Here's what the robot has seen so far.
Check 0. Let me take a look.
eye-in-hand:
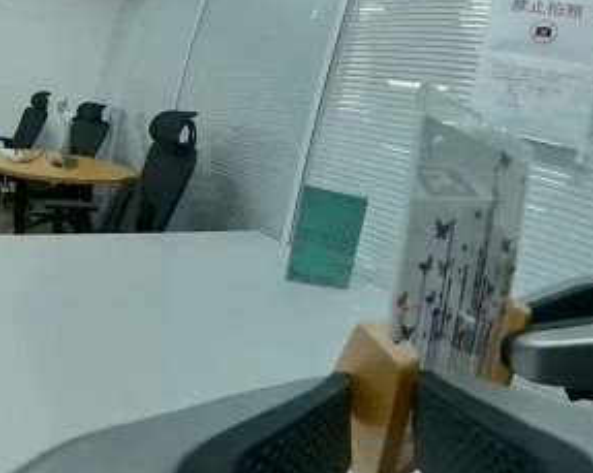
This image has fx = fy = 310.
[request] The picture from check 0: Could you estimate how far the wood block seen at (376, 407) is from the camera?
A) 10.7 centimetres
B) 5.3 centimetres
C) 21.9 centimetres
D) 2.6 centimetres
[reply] A) 10.7 centimetres
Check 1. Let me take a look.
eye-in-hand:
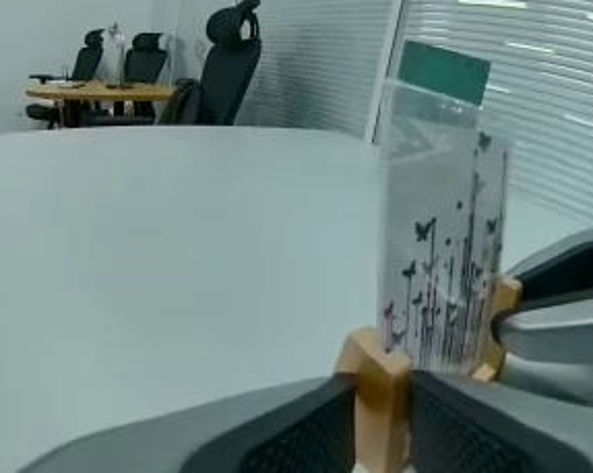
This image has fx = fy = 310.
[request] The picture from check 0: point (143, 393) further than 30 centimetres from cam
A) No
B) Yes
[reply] B) Yes
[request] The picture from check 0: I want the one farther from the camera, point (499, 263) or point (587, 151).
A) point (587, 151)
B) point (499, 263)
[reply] A) point (587, 151)
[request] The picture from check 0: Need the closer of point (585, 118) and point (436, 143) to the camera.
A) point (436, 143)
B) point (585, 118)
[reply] A) point (436, 143)
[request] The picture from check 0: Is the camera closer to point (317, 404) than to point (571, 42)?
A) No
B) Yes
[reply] B) Yes
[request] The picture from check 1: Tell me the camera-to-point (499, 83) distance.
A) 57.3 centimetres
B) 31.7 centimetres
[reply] A) 57.3 centimetres
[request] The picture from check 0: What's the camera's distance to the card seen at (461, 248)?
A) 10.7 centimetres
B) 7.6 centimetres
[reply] A) 10.7 centimetres
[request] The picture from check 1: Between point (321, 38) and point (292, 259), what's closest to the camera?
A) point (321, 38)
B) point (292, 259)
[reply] B) point (292, 259)
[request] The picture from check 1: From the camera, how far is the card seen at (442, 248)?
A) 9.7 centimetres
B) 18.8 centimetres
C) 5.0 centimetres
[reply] A) 9.7 centimetres
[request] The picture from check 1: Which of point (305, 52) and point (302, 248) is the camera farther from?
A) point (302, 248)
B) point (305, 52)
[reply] B) point (305, 52)
